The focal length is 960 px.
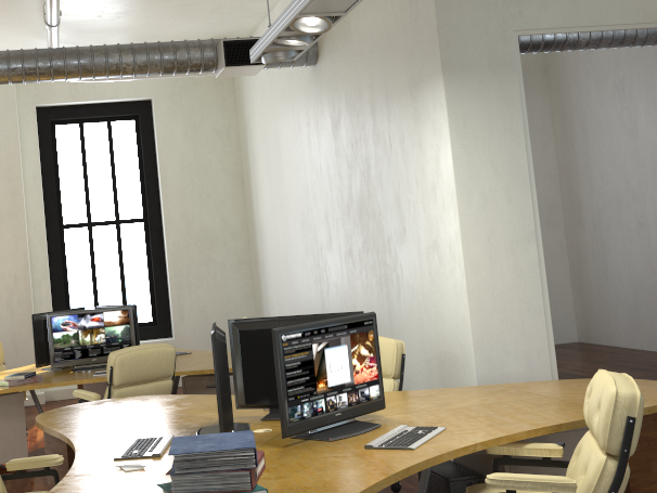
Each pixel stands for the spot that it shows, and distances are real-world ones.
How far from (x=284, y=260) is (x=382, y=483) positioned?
770cm

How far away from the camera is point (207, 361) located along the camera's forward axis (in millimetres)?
8689

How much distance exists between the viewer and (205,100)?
1314 cm

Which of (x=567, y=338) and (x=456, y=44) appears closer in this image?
(x=456, y=44)

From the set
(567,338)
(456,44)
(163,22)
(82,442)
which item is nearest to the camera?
(82,442)

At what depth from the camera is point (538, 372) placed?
6.74 m

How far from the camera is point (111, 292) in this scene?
66.8 feet

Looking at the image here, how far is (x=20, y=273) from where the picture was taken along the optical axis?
12140mm

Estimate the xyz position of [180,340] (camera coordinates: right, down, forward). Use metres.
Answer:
(-2.01, 1.28, 12.95)

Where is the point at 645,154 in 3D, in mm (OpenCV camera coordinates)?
(3903, -1161, 12568)

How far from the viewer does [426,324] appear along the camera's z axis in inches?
289

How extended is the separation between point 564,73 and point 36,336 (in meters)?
8.70

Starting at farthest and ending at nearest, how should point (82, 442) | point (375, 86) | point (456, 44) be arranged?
point (375, 86), point (456, 44), point (82, 442)

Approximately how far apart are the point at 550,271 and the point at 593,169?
1.67 meters

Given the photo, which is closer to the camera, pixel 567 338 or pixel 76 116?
pixel 76 116

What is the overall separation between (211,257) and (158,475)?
9.06m

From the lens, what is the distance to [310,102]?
973 centimetres

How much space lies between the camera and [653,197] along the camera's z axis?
12.5 metres

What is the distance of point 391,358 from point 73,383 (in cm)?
293

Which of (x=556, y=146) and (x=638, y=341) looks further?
(x=556, y=146)

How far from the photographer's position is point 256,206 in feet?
41.4

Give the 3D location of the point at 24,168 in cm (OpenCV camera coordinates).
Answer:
(-405, -104, 1242)

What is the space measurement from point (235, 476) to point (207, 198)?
9.90 metres
